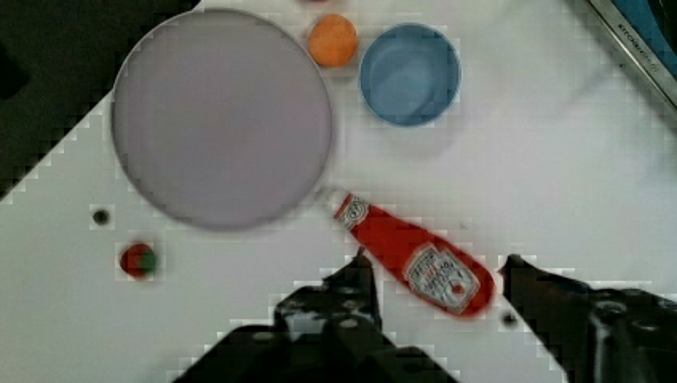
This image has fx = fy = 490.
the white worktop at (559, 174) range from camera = 22.7in.
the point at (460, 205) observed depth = 22.5in.
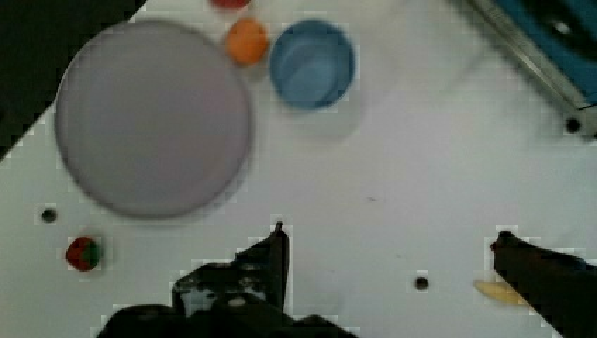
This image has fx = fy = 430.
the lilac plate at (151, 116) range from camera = 21.0in.
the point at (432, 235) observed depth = 22.3in.
